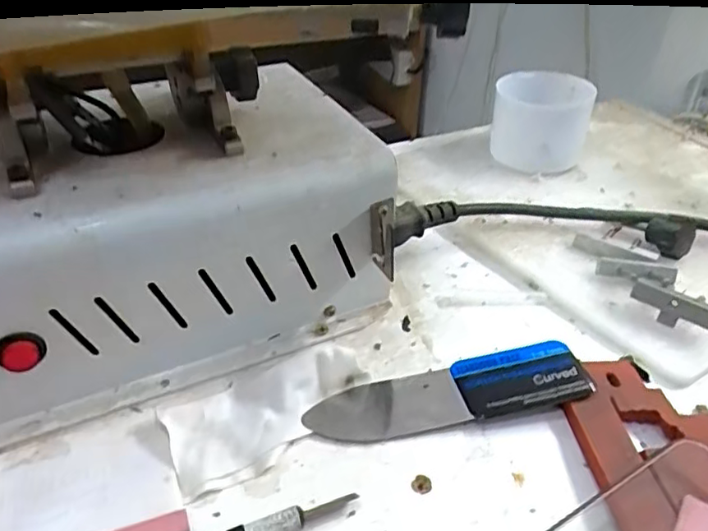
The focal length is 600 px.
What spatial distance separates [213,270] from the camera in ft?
0.82

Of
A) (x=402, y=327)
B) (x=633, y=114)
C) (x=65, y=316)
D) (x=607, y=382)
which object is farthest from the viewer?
(x=633, y=114)

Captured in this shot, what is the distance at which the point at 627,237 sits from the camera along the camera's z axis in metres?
0.34

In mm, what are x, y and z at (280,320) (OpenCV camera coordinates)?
(-34, 26, 281)

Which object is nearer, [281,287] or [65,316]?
[65,316]

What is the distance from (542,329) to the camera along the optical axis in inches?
11.65

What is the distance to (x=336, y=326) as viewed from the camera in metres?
0.29

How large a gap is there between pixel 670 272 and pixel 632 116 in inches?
9.43

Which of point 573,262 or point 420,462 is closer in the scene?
point 420,462

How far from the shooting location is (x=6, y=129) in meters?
0.23

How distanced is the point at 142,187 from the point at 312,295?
0.09 meters

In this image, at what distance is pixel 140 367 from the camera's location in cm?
25.9

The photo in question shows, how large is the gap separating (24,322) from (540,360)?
0.688 feet

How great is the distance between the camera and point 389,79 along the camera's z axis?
1.13 m

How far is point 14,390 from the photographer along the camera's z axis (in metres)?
0.24

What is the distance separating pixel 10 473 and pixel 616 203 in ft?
1.14

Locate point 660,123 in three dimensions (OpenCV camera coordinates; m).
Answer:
(0.250, -0.115, 0.491)

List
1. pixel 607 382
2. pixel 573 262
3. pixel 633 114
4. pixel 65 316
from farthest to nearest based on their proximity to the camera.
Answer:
pixel 633 114 > pixel 573 262 > pixel 607 382 > pixel 65 316

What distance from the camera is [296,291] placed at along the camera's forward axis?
27.6 centimetres

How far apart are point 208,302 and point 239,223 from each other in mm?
40

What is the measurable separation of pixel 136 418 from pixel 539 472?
0.16m

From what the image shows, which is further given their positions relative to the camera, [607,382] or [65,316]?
[607,382]

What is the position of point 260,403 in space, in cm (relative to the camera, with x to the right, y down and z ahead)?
(-3.9, 5.8, 25.2)
